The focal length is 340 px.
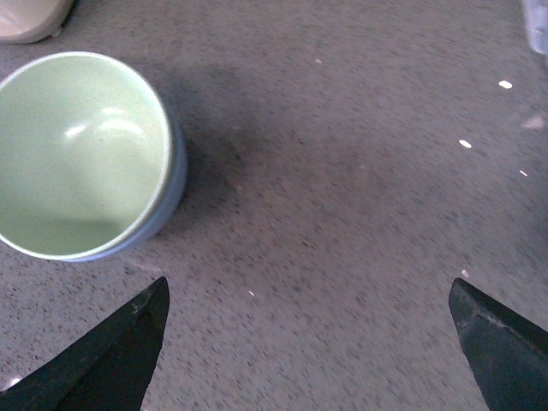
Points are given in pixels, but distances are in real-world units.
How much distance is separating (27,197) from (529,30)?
1.296 feet

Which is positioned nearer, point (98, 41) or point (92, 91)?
point (92, 91)

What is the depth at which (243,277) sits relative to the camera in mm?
253

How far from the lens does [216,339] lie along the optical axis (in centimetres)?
24.7

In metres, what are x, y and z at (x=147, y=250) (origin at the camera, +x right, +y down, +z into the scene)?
(-0.100, 0.032, 0.268)

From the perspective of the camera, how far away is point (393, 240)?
24.4 cm

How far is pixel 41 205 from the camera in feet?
0.800

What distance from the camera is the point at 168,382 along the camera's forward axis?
0.246 m

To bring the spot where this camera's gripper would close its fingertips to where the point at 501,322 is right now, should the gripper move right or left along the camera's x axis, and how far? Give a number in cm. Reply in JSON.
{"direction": "right", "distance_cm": 4.5}

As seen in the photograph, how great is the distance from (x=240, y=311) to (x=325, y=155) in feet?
0.440

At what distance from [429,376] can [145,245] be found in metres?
0.225

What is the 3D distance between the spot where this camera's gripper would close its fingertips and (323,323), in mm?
152

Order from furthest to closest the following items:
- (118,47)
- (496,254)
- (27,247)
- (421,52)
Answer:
(118,47) > (421,52) > (496,254) > (27,247)

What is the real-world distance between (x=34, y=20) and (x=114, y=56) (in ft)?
0.239

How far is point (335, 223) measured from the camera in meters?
0.253

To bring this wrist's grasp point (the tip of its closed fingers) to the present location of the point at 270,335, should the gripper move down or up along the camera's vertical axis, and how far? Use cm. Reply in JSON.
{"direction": "down", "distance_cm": 6.7}

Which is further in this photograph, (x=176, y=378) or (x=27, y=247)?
(x=176, y=378)

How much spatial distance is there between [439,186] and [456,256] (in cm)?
5.2

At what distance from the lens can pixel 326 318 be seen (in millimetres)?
239

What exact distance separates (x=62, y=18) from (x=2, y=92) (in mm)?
145

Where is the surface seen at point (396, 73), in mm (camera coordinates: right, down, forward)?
(98, -109, 272)

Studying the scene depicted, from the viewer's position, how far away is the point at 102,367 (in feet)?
0.221

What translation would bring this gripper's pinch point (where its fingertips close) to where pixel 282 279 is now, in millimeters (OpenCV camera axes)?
(-2, 29, 149)

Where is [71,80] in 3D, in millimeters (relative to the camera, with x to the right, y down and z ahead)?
(-143, -91, 238)

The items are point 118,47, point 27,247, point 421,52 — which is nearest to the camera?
point 27,247

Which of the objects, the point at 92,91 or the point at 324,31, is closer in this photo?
the point at 92,91

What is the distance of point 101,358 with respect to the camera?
6.7 cm
